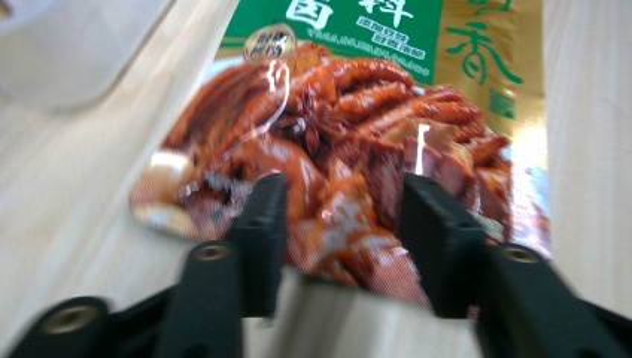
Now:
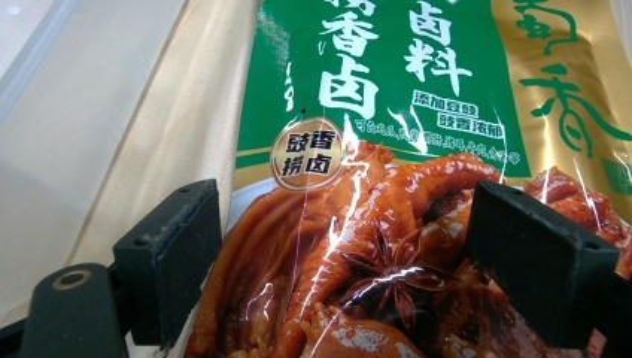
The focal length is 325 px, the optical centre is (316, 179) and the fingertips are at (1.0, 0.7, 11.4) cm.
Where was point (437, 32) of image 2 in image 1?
out of view
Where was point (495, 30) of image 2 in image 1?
out of view
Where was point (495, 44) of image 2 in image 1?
[438, 1]
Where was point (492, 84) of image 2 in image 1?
[425, 26]
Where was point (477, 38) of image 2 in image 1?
out of view
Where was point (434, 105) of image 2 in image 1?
[374, 28]
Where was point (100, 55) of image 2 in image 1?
out of view
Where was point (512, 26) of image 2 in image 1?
out of view
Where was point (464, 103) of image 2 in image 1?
[398, 32]
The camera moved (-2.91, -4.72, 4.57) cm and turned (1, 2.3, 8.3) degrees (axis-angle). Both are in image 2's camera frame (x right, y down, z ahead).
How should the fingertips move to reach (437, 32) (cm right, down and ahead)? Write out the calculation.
In image 1: out of view, so can't triangulate
Estimated depth ≈ 13.6 cm
Right of the camera = (x - centre x) × depth / focal length = (437 - 316) × 13.6 / 325 = 5.1 cm
Down from the camera = (y - centre y) × depth / focal length = (32 - 179) × 13.6 / 325 = -6.2 cm
Offset = (right, down, depth) - fingertips = (5.1, -6.2, 13.6) - (1.0, 0.7, 11.4) = (4.1, -6.9, 2.2) cm
Between the fingers? no
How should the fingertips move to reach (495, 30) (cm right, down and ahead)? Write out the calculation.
In image 1: out of view, so can't triangulate
Estimated depth ≈ 14.1 cm
Right of the camera = (x - centre x) × depth / focal length = (495 - 316) × 14.1 / 325 = 7.8 cm
Down from the camera = (y - centre y) × depth / focal length = (30 - 179) × 14.1 / 325 = -6.5 cm
Offset = (right, down, depth) - fingertips = (7.8, -6.5, 14.1) - (1.0, 0.7, 11.4) = (6.8, -7.2, 2.7) cm
Between the fingers? no
